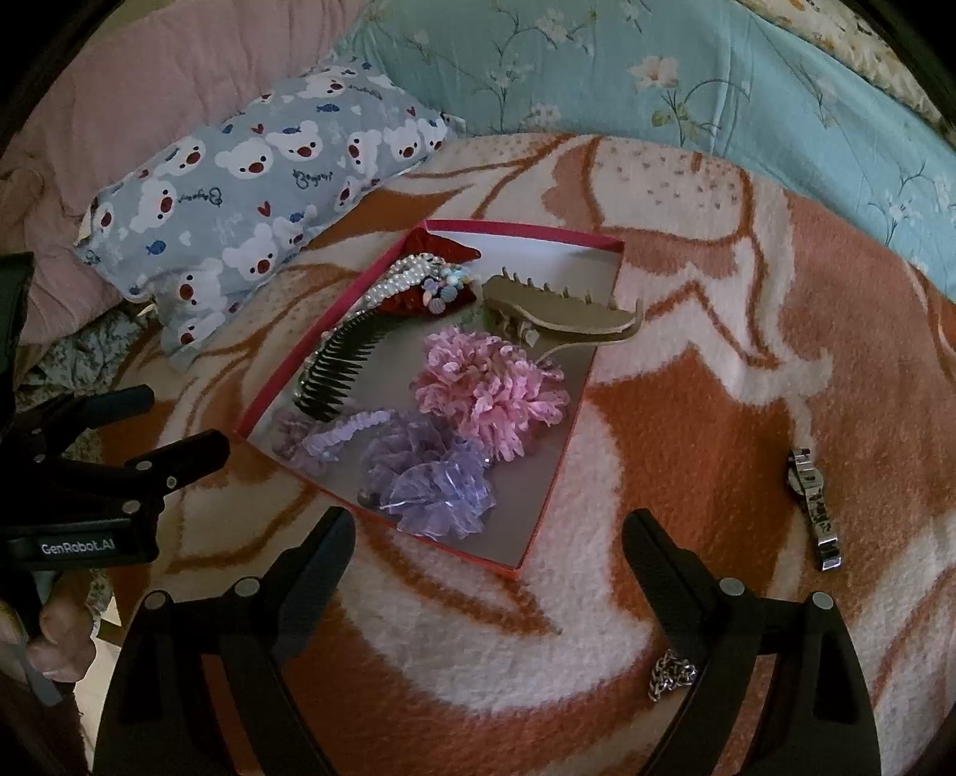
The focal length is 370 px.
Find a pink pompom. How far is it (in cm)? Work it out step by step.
Pixel: (479, 381)
Endpoints: (426, 359), (549, 426)
Span in pixels = √((549 - 426)² + (426 - 359)²) = 140 px
Actual span ≈ 7.8 cm
Depth = focal length · actual span / span in pixels = 370 · 7.8 / 140 = 20.6 cm
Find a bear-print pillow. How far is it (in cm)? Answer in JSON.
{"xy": [201, 224], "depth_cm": 27.9}
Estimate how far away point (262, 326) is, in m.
0.327
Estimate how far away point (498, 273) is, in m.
0.312
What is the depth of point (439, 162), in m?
0.459
